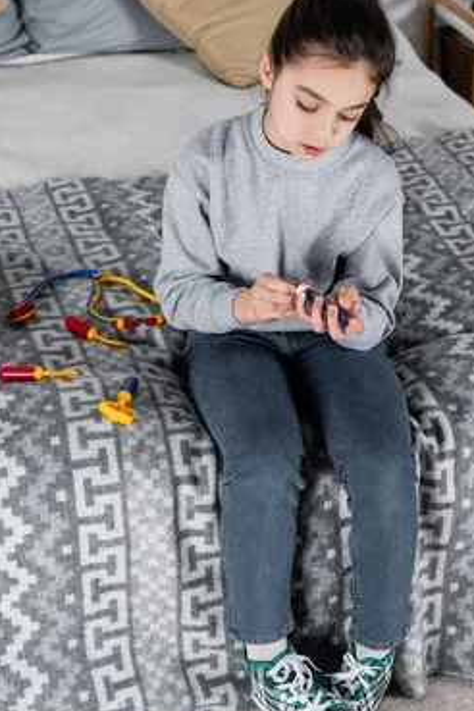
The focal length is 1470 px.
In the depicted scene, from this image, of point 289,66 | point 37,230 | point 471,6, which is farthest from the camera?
point 471,6

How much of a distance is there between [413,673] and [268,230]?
0.63m

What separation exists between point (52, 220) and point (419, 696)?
3.16ft

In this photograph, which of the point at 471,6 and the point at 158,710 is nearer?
the point at 158,710

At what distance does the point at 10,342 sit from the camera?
2.05 m

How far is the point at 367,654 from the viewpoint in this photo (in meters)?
1.90

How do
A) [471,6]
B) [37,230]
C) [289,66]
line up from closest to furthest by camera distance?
[289,66] < [37,230] < [471,6]

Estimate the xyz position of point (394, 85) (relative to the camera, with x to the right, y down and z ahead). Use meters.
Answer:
(0.32, -0.55, 2.98)

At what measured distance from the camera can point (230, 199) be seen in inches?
76.4

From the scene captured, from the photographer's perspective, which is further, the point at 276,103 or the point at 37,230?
the point at 37,230

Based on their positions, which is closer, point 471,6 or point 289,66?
point 289,66

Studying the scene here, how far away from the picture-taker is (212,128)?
199 cm

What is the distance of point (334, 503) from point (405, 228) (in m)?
0.64

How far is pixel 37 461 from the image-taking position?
1821 millimetres

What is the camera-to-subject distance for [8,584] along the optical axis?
6.01 ft

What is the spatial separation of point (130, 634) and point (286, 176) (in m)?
0.63

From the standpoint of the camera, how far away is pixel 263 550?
1.81 metres

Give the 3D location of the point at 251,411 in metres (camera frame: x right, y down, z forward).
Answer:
(0.02, 0.07, 1.85)

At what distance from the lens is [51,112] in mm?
2876

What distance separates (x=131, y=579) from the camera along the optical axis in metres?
1.87

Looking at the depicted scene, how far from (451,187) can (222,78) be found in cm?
71

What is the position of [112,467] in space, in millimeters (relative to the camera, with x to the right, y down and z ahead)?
(-154, 138, 1830)

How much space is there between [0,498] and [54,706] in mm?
307
